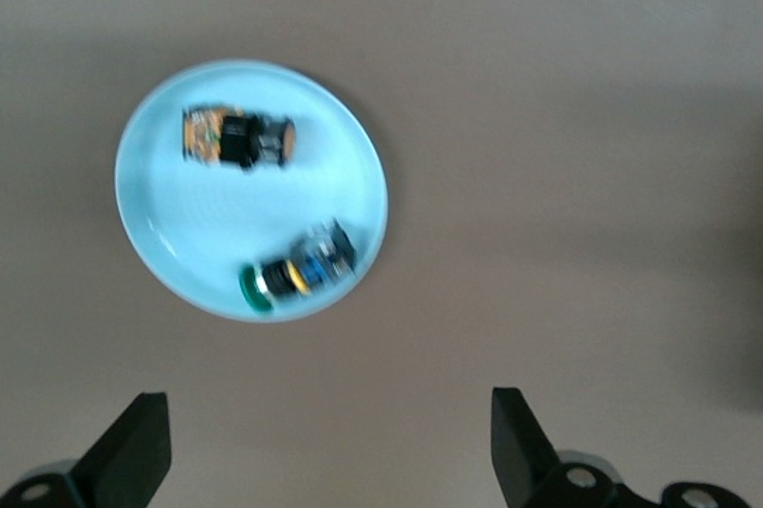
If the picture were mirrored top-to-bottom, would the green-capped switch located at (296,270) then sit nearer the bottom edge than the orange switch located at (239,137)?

no

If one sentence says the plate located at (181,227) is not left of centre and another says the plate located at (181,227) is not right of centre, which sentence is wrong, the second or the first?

the first

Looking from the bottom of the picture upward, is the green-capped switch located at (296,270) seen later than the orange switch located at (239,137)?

no

